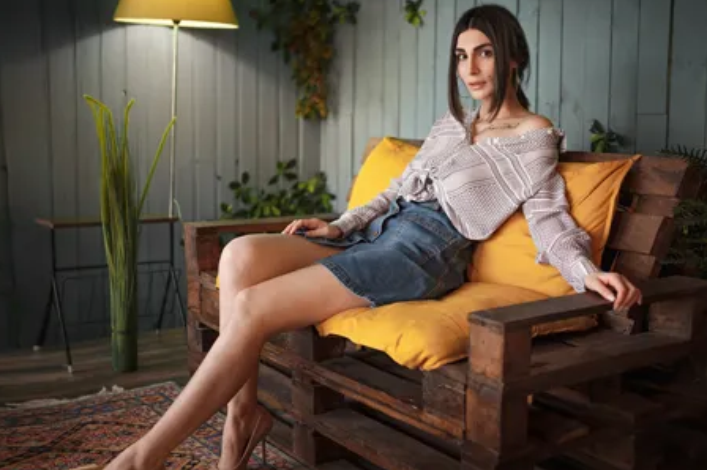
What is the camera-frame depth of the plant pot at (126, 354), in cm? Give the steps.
Edge pixels: (124, 331), (125, 372)
Physical size parallel to the image plane ~ 15.5 cm
Size in pixels = sqrt((125 - 124)**2 + (372 - 331)**2) = 41 px
Focal length ~ 880 px
Distance from the camera = focal length * physical size / size in pixels = 880 * 15.5 / 41 = 332.7 cm
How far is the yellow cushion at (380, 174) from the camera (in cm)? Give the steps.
Edge pixels: (400, 138), (347, 208)
Physical size parallel to the image plane ~ 28.9 cm
Size in pixels = sqrt((400 - 347)**2 + (208 - 138)**2) = 88 px
Distance from the camera = focal length * physical size / size in pixels = 880 * 28.9 / 88 = 289.0 cm
